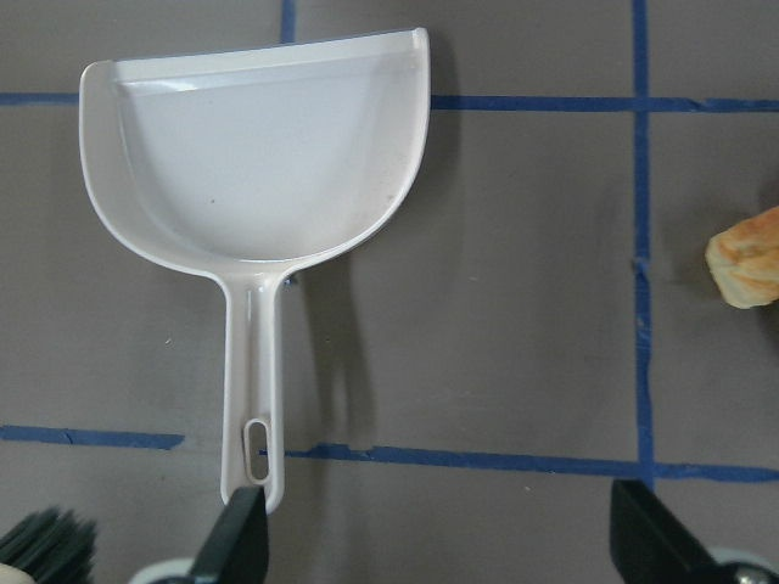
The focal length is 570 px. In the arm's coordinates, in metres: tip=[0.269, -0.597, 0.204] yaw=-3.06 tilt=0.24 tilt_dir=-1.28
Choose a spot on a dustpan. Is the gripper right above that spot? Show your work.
Dustpan: at (241, 167)
Where the gripper would land: (431, 424)
Error right in the picture ≈ -0.123 m
Error up in the picture ≈ 0.175 m
Picture right, in the arm's axes = (cos(yaw), sin(yaw)) = (cos(-3.06), sin(-3.06)) = (-0.997, -0.082)
Picture up, in the arm's axes = (-sin(yaw), cos(yaw)) = (0.082, -0.997)
Move = error right × picture right + error up × picture up = -0.123 × (-0.997, -0.082) + 0.175 × (0.082, -0.997) = (0.137, -0.164) m
Goal = tip + move = (0.269, -0.597) + (0.137, -0.164) = (0.406, -0.761) m
Length of the move = √(0.137² + (-0.164)²) = 0.214 m
Lined up (within 0.02 m)? 0.214 ≥ 0.02, so no
